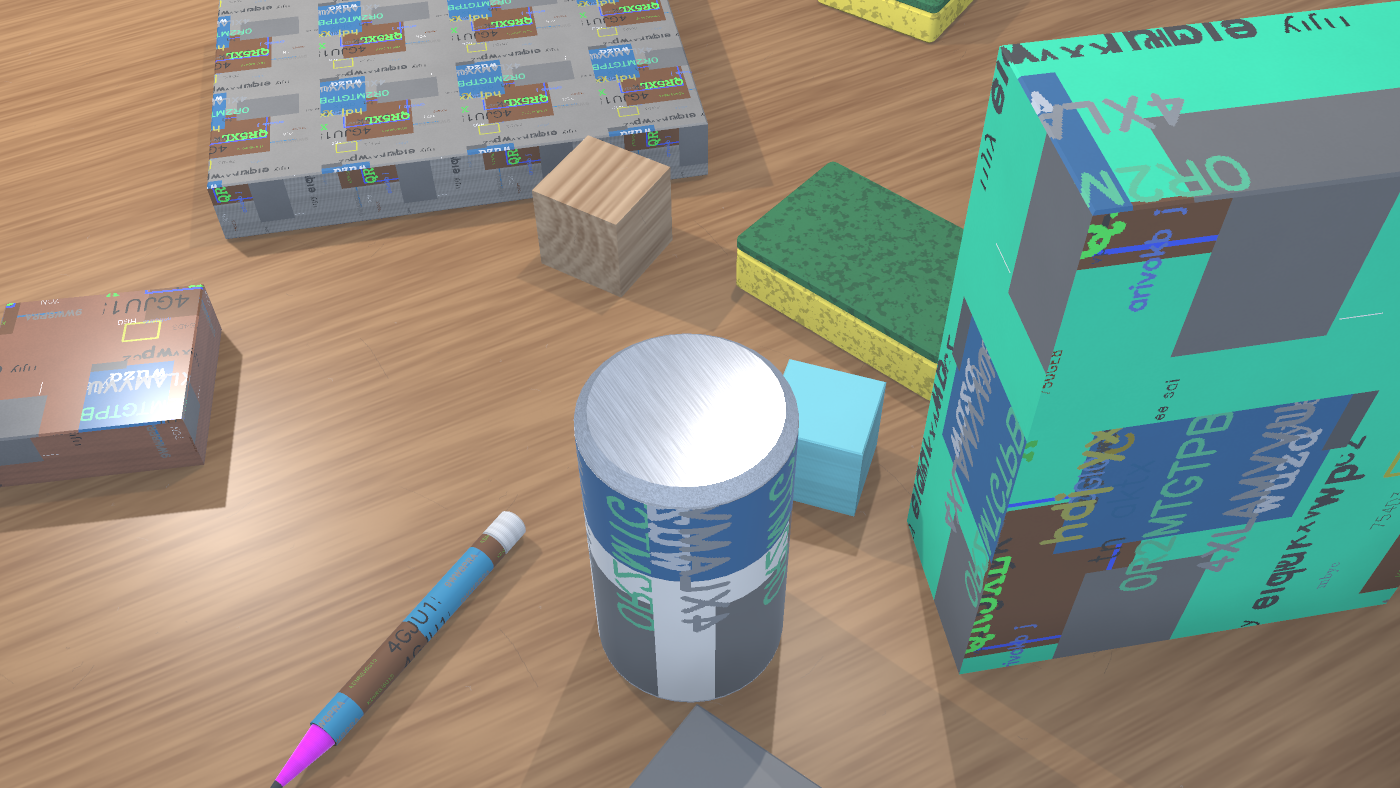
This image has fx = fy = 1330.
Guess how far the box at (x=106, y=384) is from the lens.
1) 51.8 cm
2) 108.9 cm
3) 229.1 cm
1)
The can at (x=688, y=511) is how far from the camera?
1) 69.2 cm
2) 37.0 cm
2)
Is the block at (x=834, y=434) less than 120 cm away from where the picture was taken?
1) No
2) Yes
2)
